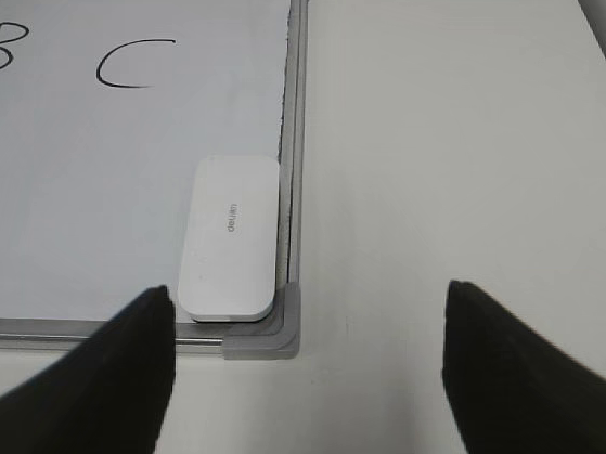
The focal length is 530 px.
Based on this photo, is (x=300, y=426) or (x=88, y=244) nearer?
(x=300, y=426)

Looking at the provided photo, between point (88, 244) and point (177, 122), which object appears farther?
point (177, 122)

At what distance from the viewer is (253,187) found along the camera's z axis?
1.256 ft

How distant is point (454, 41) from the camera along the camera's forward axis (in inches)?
20.51

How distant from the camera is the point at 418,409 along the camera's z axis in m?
0.32

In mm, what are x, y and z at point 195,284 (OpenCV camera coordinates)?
(-66, 35, 330)

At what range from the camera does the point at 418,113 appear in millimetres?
463

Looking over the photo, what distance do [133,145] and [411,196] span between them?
0.23 meters

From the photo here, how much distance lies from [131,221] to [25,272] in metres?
0.07

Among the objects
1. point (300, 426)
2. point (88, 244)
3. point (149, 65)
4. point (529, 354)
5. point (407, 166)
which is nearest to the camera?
point (529, 354)

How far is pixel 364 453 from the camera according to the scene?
30.4 centimetres

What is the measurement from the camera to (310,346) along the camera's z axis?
34.1cm

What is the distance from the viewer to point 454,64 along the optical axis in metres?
0.50

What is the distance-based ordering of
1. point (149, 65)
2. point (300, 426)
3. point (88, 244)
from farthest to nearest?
point (149, 65) → point (88, 244) → point (300, 426)

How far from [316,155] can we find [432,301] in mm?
154

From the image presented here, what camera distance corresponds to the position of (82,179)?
414 mm

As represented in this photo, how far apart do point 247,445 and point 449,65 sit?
37.8cm

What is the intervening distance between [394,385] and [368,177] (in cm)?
16.5

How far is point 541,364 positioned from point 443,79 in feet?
1.46

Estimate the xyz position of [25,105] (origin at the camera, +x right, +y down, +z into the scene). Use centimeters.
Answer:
(-23.8, -10.4, 46.2)

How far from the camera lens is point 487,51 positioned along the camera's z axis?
512mm

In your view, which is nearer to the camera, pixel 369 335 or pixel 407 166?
pixel 369 335

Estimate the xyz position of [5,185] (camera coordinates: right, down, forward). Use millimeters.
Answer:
(-225, -32, 411)
